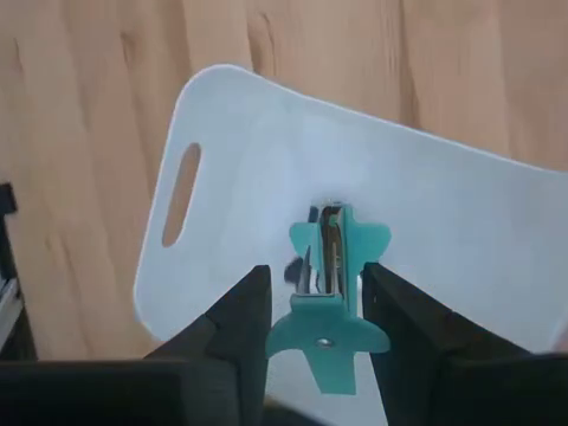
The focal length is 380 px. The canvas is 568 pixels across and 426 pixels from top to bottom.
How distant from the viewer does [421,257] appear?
0.22 m

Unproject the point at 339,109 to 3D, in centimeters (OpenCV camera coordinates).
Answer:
(3.3, -6.2, 23.1)

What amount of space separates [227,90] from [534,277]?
21.4cm

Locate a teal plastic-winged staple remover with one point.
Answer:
(327, 290)

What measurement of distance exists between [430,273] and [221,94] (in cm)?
17.1

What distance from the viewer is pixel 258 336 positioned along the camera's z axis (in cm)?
7.5

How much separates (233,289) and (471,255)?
0.17 m

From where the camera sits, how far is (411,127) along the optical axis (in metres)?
0.22

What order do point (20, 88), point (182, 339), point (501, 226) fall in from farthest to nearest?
point (20, 88) > point (501, 226) > point (182, 339)

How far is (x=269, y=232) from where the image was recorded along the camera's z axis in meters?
0.24

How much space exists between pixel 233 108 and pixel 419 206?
13.1cm

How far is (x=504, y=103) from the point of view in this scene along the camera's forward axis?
0.21 m

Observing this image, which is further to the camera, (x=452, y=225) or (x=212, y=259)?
(x=212, y=259)

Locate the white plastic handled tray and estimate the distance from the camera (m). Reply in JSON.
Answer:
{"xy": [473, 237], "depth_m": 0.214}

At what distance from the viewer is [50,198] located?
1.002ft

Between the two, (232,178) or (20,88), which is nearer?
(232,178)

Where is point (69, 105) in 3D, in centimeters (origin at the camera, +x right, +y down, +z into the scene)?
(-16.2, -8.1, 28.7)

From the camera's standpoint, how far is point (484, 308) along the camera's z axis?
0.22 metres

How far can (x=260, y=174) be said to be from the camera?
0.804ft
